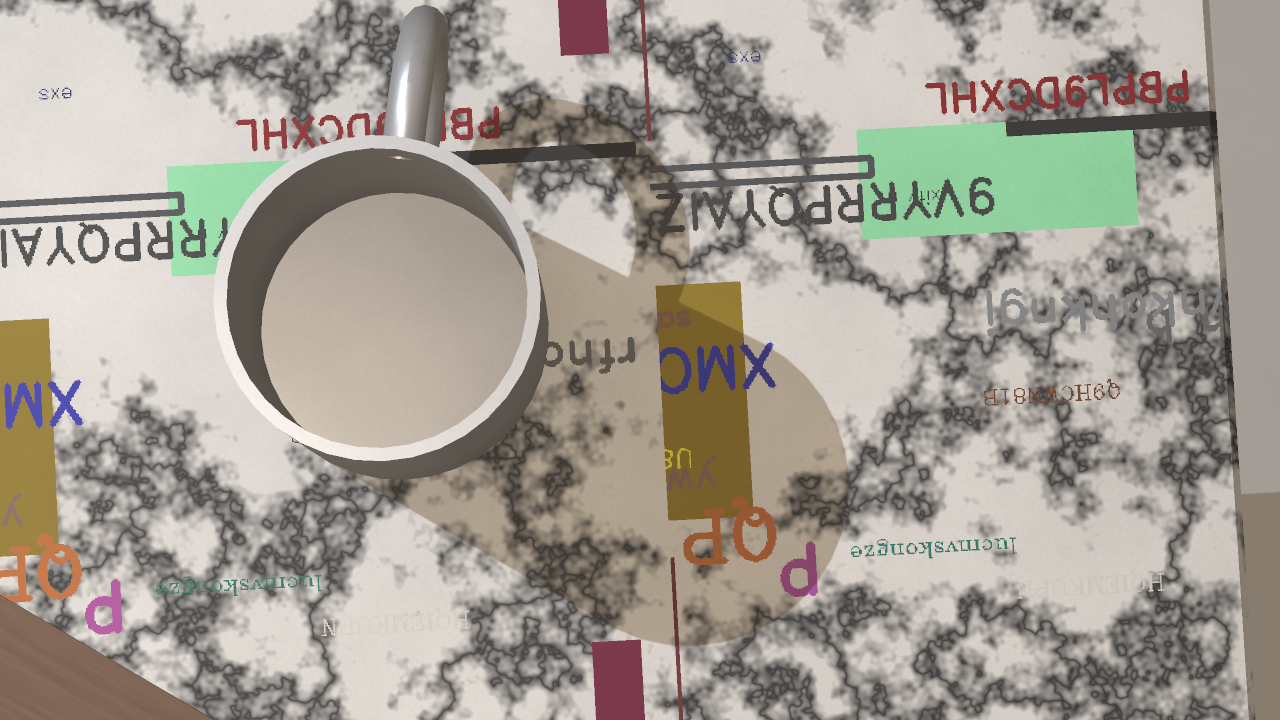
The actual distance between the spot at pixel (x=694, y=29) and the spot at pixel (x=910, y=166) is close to 0.064 m.
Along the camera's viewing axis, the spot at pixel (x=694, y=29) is 1.033 m out.
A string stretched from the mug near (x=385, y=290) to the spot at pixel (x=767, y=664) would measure 0.133 m.
